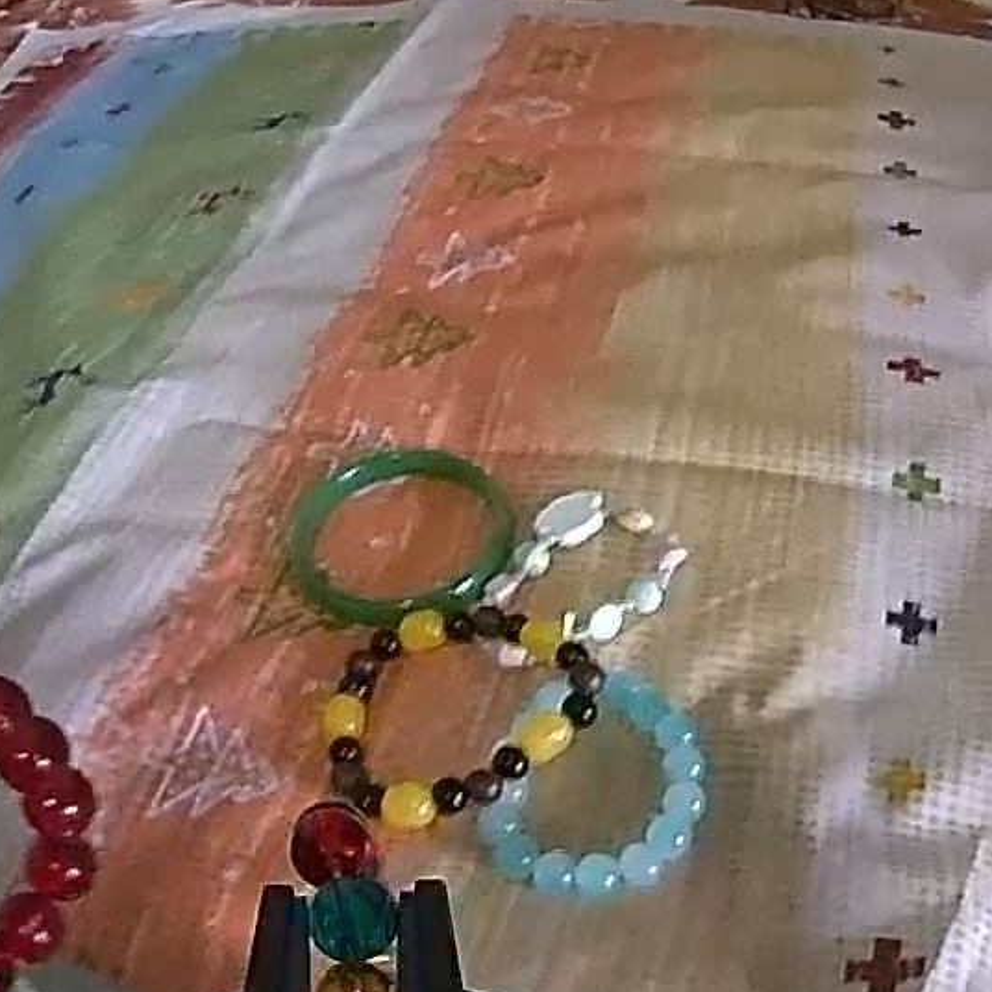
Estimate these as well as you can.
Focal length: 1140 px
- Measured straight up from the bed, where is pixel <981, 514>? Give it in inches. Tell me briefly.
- Pixel <981, 514> is 0.0 inches above the bed.
